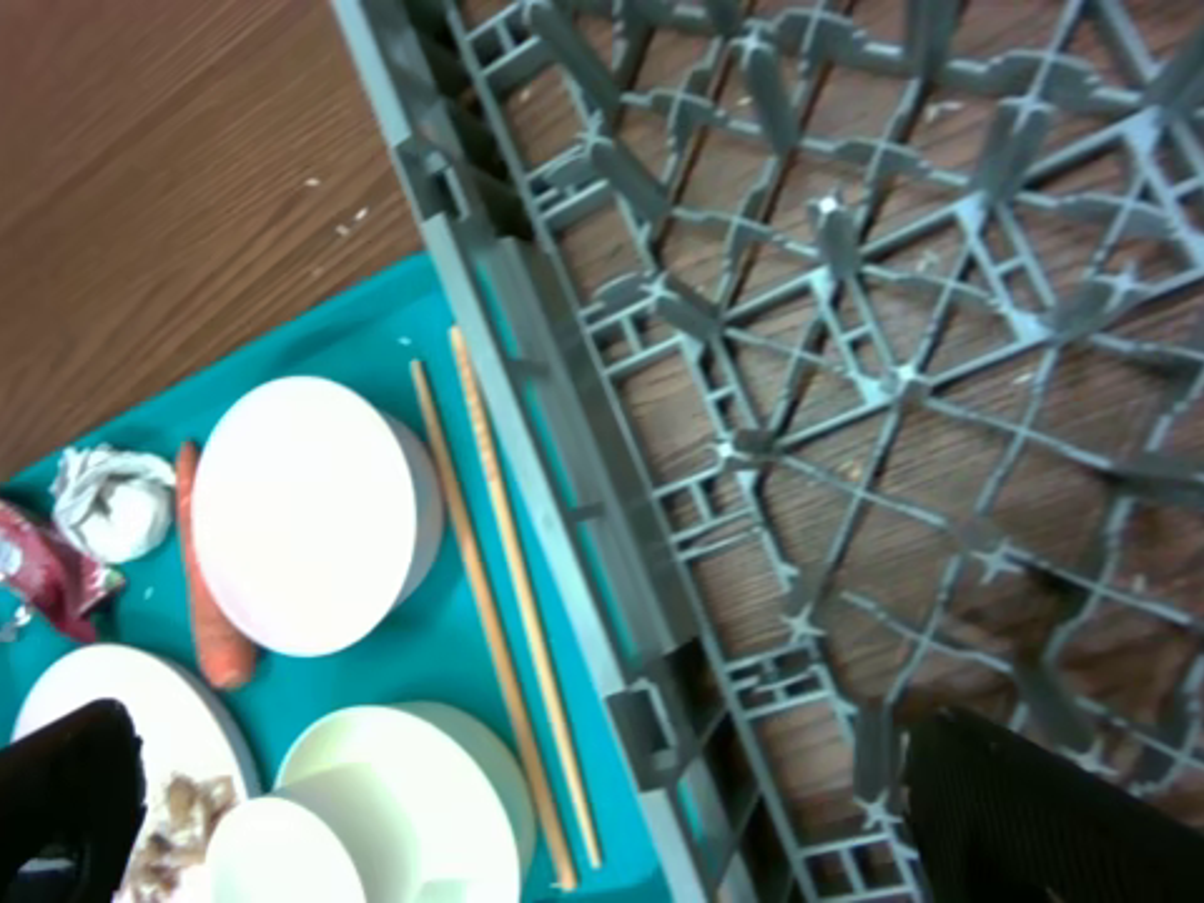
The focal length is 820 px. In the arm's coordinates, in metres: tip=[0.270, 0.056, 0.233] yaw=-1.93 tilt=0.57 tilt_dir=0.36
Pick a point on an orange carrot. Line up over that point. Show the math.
Orange carrot: pixel (227, 655)
Going straight down, the gripper lands at: (764, 537)
Offset right in the image ≈ -0.251 m
Offset up in the image ≈ -0.071 m
Image right, in the arm's axes = (cos(yaw), sin(yaw)) = (cos(-1.93), sin(-1.93)) = (-0.352, -0.936)
Image up, in the arm's axes = (-sin(yaw), cos(yaw)) = (0.936, -0.352)
Move = offset right * image right + offset up * image up = -0.251 * (-0.352, -0.936) + (-0.071) * (0.936, -0.352) = (0.022, 0.260) m
Goal = tip + move = (0.270, 0.056) + (0.022, 0.260) = (0.292, 0.316) m
Distance to move = sqrt(0.022^2 + 0.260^2) = 0.261 m
Lined up before the move (within 0.02 m)? 0.261 >= 0.02, so no
